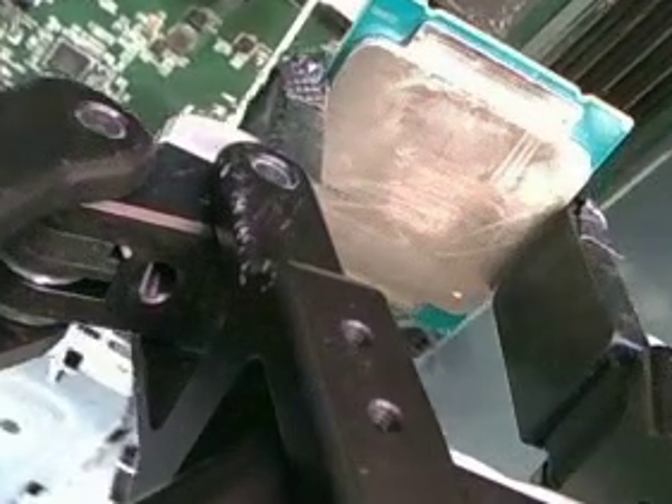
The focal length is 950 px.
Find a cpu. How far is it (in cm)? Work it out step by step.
Location: (431, 158)
Edge pixels: (325, 105), (534, 226)
Size in pixels = sqrt((534 - 325)**2 + (226 - 105)**2) = 241 px
Actual size ~ 3.8 cm
Distance from the camera = focal length * actual size / size in pixels = 950 * 3.8 / 241 = 15.0 cm
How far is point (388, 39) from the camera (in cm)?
13.4
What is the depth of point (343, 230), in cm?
15.1
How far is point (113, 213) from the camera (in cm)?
10.1
